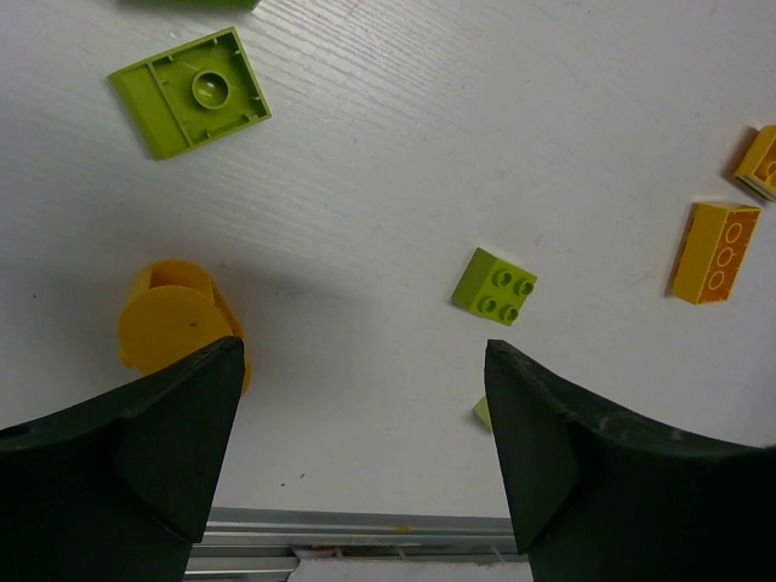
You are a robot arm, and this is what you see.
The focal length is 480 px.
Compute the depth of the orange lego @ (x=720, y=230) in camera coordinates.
288 millimeters
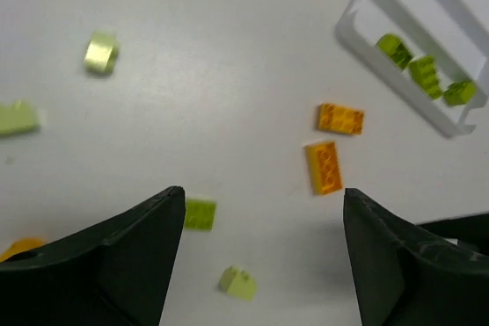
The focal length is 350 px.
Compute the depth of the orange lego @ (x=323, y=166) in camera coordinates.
427 millimeters
